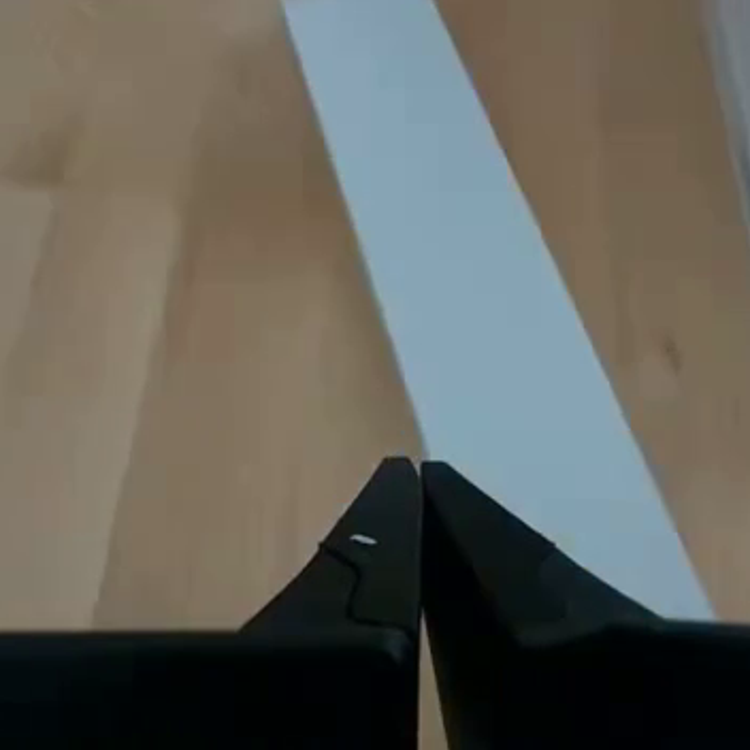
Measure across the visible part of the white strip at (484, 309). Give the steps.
Real size ≈ 5.4 cm
Endpoints: (396, 349), (559, 276)
Size in the image = sqrt((559 - 396)^2 + (349 - 276)^2) = 179 px
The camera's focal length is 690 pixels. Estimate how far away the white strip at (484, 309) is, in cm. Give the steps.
Distance from the camera = focal length * real size / size in the image = 690 * 5.4 / 179 = 20.8 cm
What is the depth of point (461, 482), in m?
0.095
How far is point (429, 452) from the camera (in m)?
0.185
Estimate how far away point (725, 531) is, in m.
0.171
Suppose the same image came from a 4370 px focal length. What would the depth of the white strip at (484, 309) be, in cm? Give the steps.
Distance from the camera = focal length * real size / size in the image = 4370 * 5.4 / 179 = 131.8 cm
